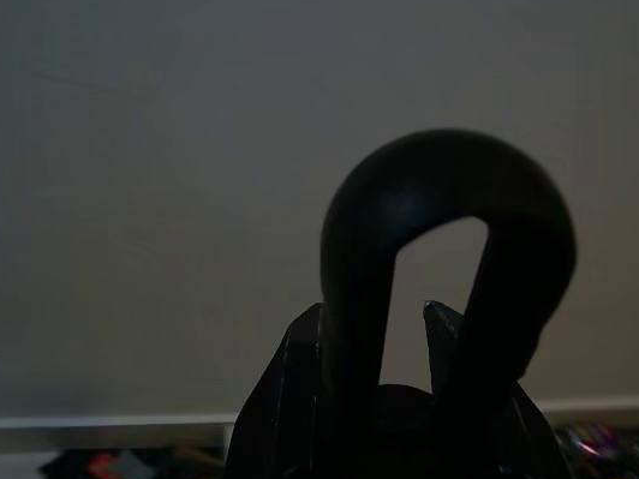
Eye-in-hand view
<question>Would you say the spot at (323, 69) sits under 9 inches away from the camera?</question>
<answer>Nope.</answer>
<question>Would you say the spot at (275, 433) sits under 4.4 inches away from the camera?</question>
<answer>Yep.</answer>
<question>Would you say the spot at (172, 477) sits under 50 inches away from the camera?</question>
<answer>Yep.</answer>
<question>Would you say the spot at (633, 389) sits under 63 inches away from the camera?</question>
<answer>Yep.</answer>
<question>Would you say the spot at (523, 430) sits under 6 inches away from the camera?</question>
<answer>Yep.</answer>
